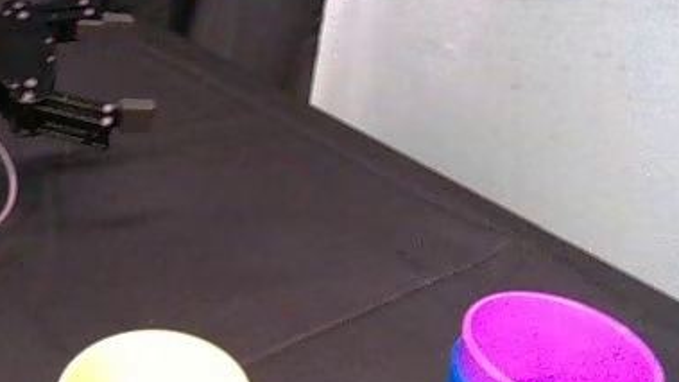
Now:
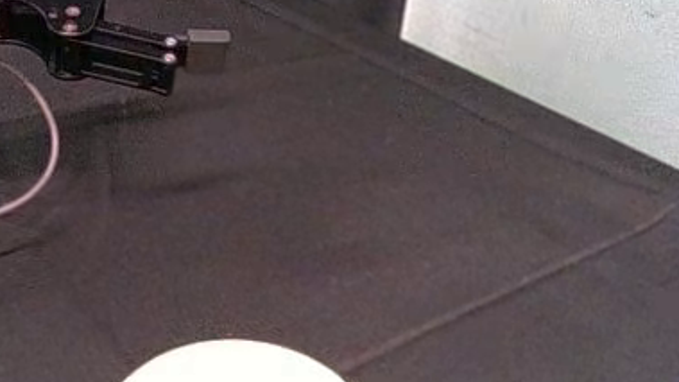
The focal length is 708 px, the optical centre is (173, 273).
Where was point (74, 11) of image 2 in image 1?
[31, 83]
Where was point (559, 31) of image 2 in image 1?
[444, 97]
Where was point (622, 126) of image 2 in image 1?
[496, 179]
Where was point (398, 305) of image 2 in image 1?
[288, 317]
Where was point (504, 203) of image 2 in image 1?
[378, 239]
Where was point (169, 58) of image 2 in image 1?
[106, 121]
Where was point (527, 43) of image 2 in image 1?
[419, 107]
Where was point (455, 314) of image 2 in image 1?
[333, 323]
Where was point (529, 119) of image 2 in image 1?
[404, 171]
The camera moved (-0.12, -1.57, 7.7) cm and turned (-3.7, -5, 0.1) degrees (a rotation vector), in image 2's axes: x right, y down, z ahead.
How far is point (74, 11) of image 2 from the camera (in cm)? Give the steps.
In image 1: (31, 83)
Lens distortion: small
Corrected for the turn = (31, 83) rotated by (3.7, 5, -0.1) degrees = (92, 36)
Parallax in y = 36 − 11 = 25 px
Pixels from centre = 36 − 273 = -237 px
Depth = (focal length × move down − pixels from centre × move ahead) / parallax = (708 × (-1.57) − (-237) × 7.7) / 25 = (-1111.56 − (-1824.9)) / 25 = 713.34 / 25 = 28.5 cm
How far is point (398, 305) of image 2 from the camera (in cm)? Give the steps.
In image 1: (288, 317)
Lens distortion: small
Corrected for the turn = (288, 317) rotated by (3.7, 5, -0.1) degrees = (352, 271)
Parallax in x = 352 − 398 = -46 px
Pixels from centre = 352 − 173 = 179 px
Depth = (focal length × move right − pixels from centre × move ahead) / parallax = (708 × (-0.12) − 179 × 7.7) / (-46) = (-84.96 − 1378.3) / (-46) = -1463.26 / (-46) = 31.8 cm
